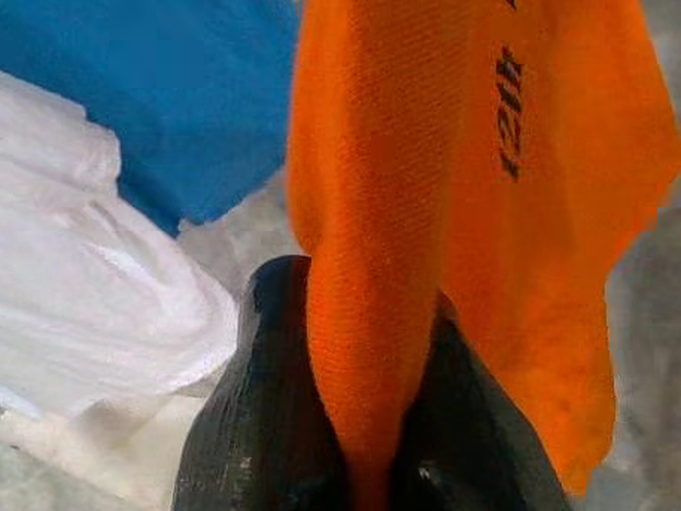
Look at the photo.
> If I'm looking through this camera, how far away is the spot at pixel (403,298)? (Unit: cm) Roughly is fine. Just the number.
6
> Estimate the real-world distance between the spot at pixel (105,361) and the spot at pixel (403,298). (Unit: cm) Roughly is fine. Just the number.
75
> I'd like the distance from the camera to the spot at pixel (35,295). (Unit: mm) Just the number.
635
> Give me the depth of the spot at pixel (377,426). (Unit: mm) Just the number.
61
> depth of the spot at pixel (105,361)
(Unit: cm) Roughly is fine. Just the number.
74
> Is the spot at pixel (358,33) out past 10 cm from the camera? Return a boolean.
false
